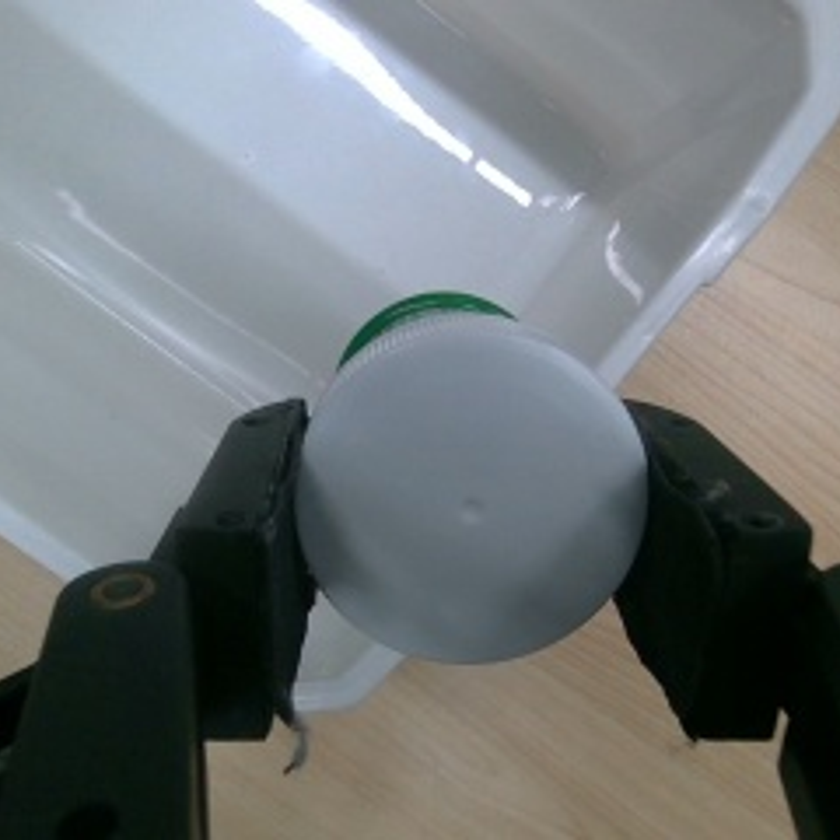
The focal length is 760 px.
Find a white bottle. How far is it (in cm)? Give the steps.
Position in the image: (474, 456)
Edge pixels: (320, 403), (617, 581)
Span in the image = √((617 − 320)² + (581 − 403)²) = 346 px
Real span ≈ 4.1 cm
Depth = focal length × real span / span in the image = 760 × 4.1 / 346 = 9.0 cm
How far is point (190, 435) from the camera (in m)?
0.259
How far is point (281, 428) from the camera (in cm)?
9.4
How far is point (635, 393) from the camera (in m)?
0.274
